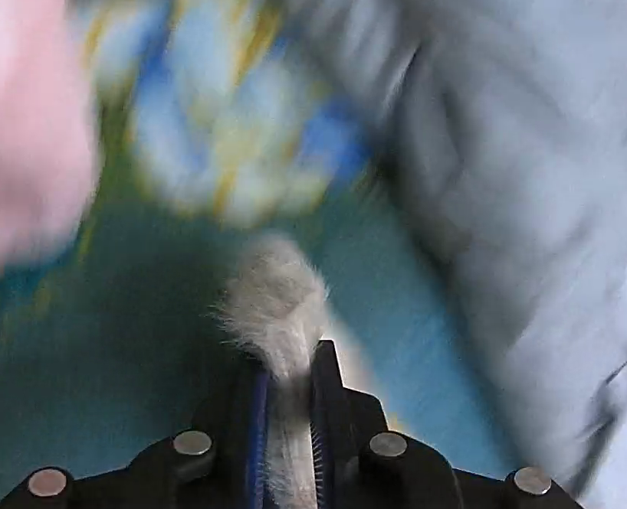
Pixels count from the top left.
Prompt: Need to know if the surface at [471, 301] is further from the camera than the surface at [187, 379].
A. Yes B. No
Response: A. Yes

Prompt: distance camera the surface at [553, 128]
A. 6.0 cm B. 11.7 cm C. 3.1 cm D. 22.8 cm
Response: D. 22.8 cm

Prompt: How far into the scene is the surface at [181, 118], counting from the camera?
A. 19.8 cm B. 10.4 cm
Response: A. 19.8 cm

